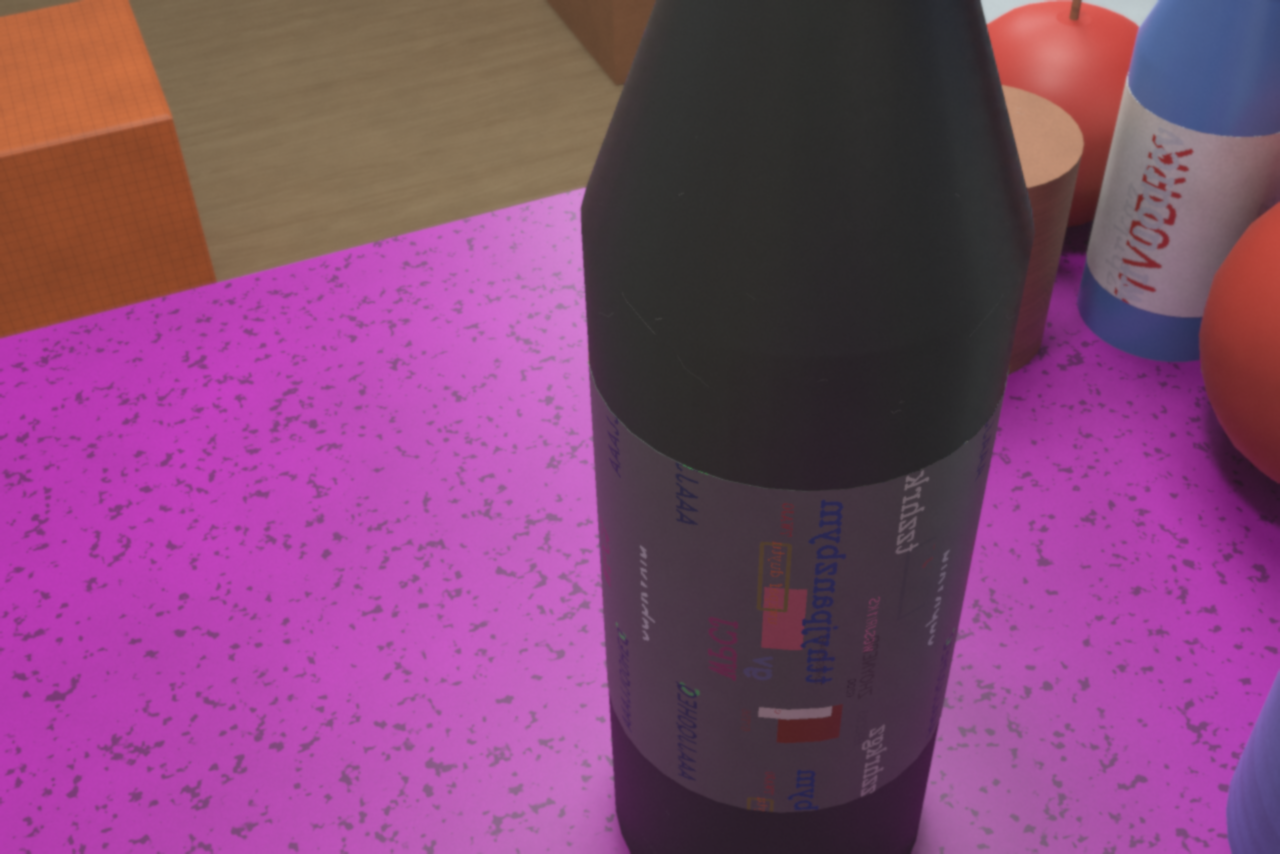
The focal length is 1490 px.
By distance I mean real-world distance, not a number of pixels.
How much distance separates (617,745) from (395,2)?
225.9 cm

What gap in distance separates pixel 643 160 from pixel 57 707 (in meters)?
0.202

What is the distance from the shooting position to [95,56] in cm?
159.7

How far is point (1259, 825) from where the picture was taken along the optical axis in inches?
10.49

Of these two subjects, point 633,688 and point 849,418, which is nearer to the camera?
point 849,418

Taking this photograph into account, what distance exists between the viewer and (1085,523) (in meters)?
0.343

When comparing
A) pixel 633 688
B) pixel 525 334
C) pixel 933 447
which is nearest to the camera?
pixel 933 447

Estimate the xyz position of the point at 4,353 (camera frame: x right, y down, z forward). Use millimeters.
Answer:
(-169, -20, 396)

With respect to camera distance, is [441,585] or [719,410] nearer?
[719,410]

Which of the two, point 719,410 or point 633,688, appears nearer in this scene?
point 719,410

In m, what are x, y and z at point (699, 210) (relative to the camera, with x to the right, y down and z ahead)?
(0.007, -0.025, 0.174)

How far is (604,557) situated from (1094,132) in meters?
0.220

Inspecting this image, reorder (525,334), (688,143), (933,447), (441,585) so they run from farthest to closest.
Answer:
(525,334), (441,585), (933,447), (688,143)

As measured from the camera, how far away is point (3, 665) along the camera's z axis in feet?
1.048

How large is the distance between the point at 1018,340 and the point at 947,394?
7.70 inches

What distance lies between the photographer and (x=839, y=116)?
0.165m

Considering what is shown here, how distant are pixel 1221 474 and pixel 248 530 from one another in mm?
230

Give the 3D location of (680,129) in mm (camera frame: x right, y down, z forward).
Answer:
(5, -35, 173)

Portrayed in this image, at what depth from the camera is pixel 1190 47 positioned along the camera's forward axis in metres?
0.332

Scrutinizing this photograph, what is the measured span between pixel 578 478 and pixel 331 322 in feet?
0.302

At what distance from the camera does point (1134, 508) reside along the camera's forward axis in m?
0.346

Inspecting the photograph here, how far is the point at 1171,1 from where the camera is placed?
33.6cm

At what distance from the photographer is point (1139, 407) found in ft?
1.217
